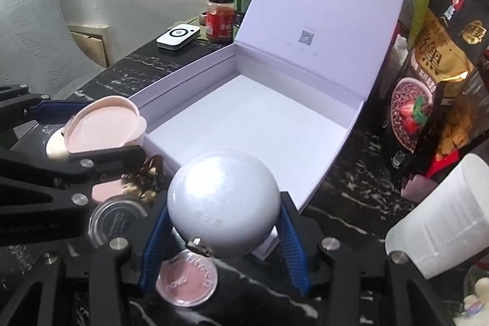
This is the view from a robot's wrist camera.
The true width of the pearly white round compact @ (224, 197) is 4.8 cm.
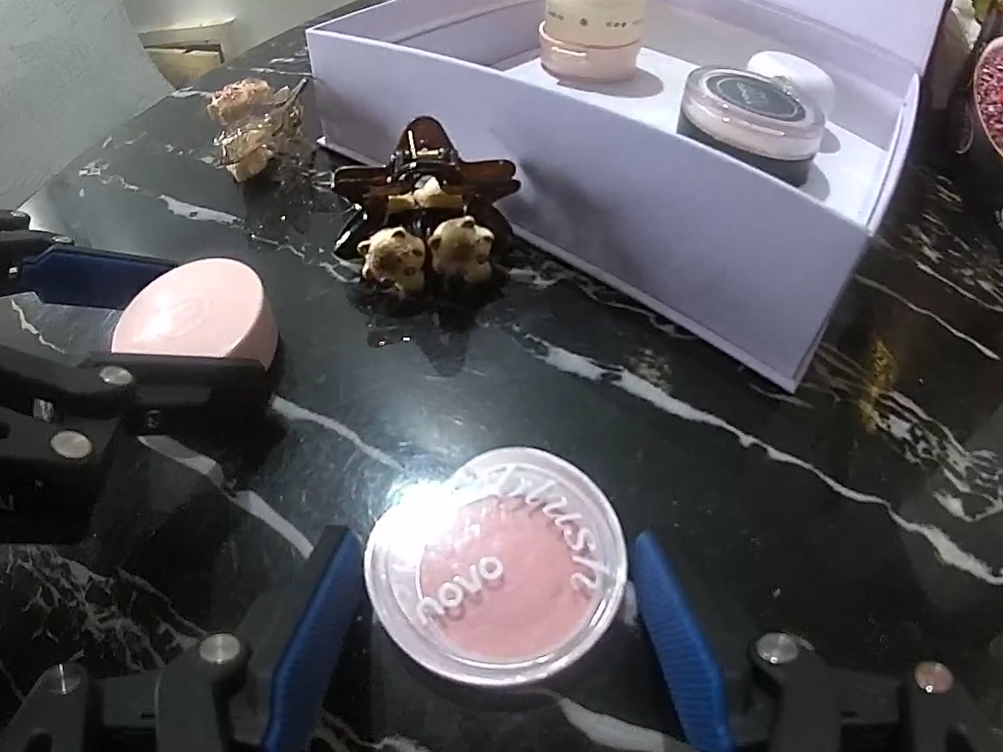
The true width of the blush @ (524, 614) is 3.3 cm.
